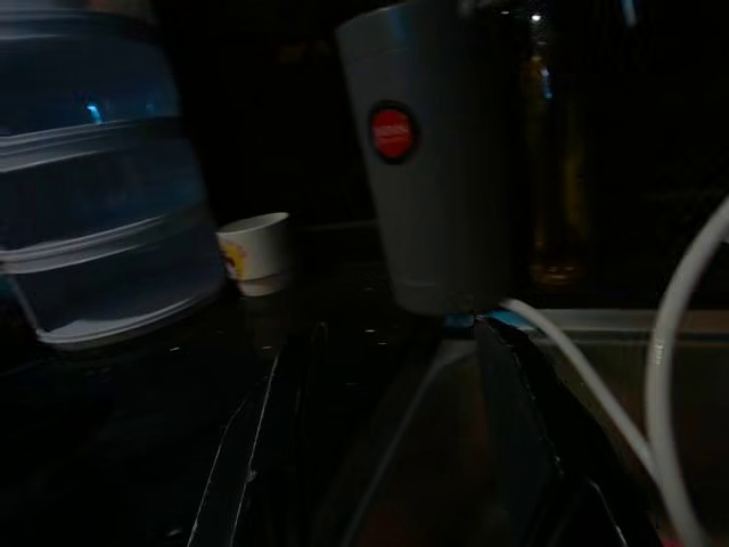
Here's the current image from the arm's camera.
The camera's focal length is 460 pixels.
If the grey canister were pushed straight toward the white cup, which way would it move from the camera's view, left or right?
Left
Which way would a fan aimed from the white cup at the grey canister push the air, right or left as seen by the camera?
Right
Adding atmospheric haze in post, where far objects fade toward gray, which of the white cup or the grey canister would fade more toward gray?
The white cup
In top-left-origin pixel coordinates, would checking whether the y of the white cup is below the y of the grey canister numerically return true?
No
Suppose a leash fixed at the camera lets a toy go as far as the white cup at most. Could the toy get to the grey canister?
Yes
